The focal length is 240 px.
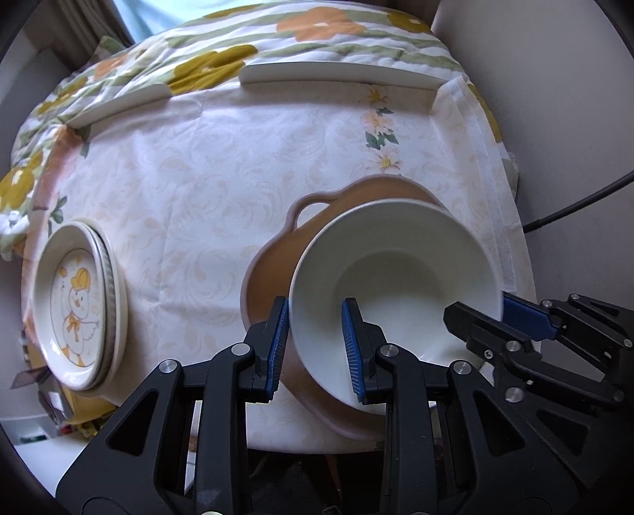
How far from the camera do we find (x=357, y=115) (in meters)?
0.270

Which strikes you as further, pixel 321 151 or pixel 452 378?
pixel 321 151

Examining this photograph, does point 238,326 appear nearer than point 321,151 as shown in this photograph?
Yes

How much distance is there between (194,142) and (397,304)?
0.284 meters

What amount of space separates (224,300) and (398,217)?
0.163 meters

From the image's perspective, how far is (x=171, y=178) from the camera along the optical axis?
24.2 centimetres

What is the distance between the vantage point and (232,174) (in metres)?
0.243

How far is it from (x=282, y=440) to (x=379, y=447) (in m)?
0.093

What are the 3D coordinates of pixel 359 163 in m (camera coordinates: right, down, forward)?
(0.046, -0.088, 0.251)

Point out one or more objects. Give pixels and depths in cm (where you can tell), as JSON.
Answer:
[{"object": "white bowl", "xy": [396, 277], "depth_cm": 14.7}, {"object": "pale floral cloth", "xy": [222, 178], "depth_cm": 24.1}, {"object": "large brown handled dish", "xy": [274, 273]}, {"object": "dark cable", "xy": [575, 202]}]

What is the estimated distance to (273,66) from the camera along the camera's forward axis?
0.256m

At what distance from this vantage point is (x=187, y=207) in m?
0.231

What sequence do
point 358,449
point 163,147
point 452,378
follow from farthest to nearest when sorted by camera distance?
point 163,147 > point 358,449 > point 452,378

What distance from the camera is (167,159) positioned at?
250mm

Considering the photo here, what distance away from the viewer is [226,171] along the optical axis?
24.4cm

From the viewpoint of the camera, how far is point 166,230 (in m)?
0.222

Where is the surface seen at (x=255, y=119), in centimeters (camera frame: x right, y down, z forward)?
(-7.6, -15.4, 26.5)

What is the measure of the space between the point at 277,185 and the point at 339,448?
0.270 meters
